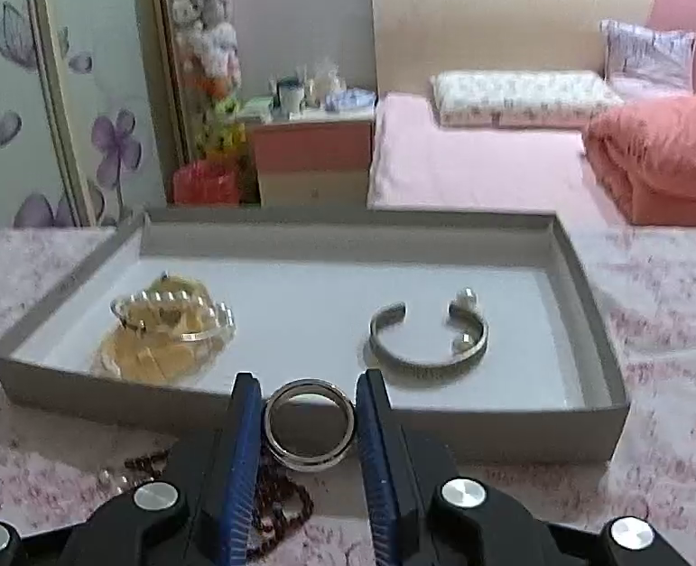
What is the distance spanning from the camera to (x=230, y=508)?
7.9cm

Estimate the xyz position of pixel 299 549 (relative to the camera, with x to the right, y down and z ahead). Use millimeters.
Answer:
(-18, 107, 205)

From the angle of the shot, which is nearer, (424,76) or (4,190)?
(4,190)

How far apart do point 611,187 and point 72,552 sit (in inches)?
55.71

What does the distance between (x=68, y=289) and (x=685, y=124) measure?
47.99 inches

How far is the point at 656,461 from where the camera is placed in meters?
0.224

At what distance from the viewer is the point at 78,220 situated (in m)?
1.628

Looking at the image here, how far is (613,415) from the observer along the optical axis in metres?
0.214

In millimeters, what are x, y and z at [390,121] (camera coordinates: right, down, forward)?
(149, -550, 1851)

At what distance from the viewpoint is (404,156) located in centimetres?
154.9

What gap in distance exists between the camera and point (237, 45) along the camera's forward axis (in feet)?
7.060

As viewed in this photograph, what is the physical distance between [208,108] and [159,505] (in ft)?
7.350

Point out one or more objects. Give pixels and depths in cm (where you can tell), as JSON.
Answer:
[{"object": "grey tray", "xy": [598, 332], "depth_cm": 27.3}, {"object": "silver ring", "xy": [309, 424]}, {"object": "silver cuff", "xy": [429, 357], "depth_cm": 30.8}]

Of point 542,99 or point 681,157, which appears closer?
point 681,157

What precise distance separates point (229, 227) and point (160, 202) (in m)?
1.928

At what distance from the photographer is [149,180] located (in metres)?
2.102

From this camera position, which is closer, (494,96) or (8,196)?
(8,196)

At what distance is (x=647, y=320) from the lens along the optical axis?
319 millimetres
